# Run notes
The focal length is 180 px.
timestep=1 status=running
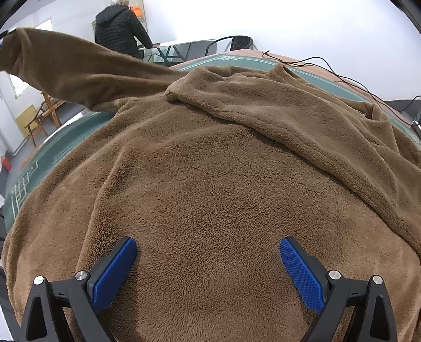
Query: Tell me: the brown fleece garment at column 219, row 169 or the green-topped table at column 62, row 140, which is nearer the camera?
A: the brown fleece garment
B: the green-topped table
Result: A
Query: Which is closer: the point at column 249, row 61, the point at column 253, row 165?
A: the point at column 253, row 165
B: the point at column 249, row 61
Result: A
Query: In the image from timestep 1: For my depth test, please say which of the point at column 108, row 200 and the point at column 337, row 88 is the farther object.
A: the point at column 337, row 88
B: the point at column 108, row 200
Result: A
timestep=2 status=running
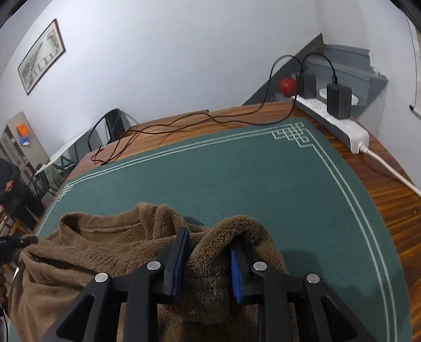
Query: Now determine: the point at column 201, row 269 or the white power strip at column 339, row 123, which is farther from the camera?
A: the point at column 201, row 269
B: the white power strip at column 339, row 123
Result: B
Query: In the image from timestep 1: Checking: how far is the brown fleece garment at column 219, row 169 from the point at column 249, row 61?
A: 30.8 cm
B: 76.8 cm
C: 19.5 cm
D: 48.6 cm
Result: D
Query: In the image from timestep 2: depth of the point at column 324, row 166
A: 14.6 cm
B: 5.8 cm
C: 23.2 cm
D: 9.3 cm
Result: C
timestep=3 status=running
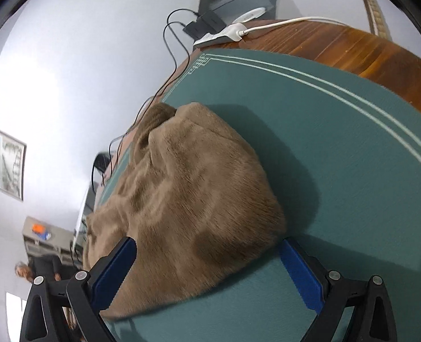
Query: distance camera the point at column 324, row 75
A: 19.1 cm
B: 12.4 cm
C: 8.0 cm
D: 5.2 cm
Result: B
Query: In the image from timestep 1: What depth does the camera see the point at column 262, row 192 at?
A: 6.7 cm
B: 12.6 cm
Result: B
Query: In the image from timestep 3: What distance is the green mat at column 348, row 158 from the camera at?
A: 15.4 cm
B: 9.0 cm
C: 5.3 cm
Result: B
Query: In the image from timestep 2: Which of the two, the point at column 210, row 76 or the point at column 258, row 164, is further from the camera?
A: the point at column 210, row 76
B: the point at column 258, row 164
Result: A
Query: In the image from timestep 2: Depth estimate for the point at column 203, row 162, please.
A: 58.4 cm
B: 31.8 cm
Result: B
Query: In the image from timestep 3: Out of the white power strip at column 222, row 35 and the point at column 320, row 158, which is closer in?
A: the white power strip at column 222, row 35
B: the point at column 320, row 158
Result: B
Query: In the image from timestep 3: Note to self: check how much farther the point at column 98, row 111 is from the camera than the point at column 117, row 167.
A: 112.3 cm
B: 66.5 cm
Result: A
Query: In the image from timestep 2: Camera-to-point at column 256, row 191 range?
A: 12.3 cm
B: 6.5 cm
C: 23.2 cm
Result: C
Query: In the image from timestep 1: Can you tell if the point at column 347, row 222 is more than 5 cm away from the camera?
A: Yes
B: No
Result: A
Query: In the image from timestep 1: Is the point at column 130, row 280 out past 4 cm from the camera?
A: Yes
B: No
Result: A
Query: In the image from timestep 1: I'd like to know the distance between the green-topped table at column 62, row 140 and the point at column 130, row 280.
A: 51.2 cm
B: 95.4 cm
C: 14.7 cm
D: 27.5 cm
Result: D
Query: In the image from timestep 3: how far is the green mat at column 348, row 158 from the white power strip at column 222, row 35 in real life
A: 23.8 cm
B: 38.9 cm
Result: B
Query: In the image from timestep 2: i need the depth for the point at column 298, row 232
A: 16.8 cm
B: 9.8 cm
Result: A
